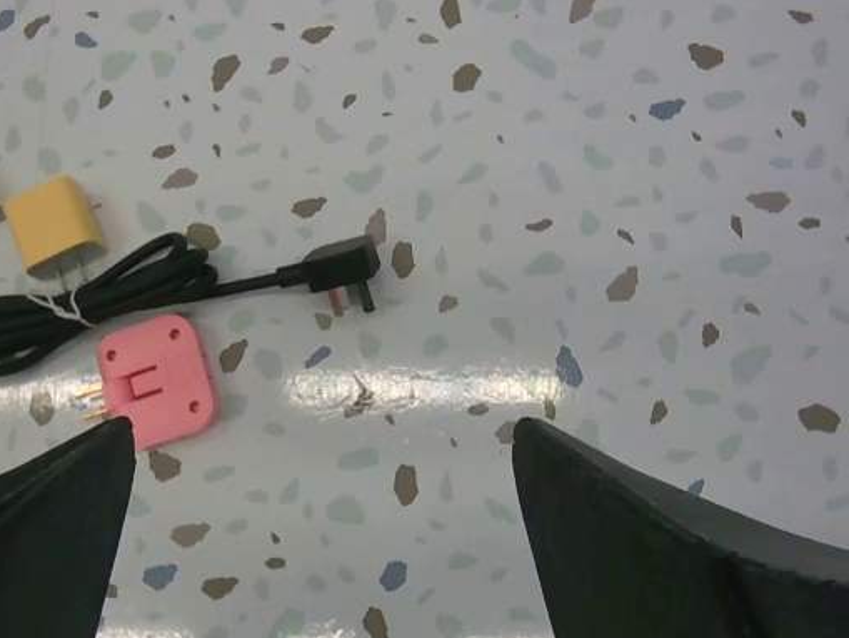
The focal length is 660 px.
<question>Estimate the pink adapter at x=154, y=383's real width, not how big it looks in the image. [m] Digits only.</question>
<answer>0.059</answer>
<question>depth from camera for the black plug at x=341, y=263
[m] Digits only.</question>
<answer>0.323</answer>
